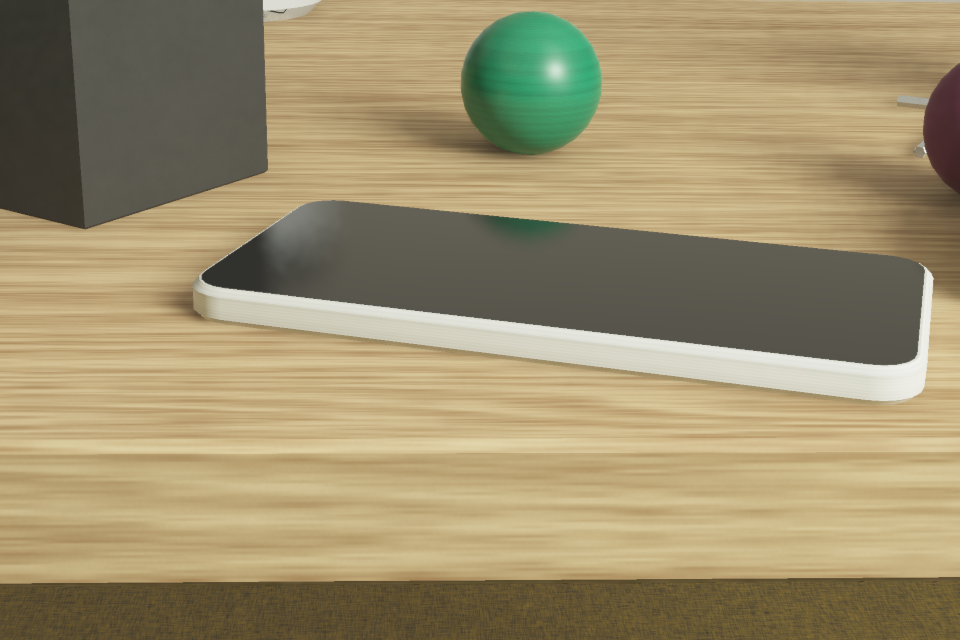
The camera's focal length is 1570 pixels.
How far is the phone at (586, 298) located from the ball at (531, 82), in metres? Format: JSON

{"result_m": 0.137}

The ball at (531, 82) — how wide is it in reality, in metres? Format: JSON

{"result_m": 0.041}

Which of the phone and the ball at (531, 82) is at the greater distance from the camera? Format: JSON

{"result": "ball"}

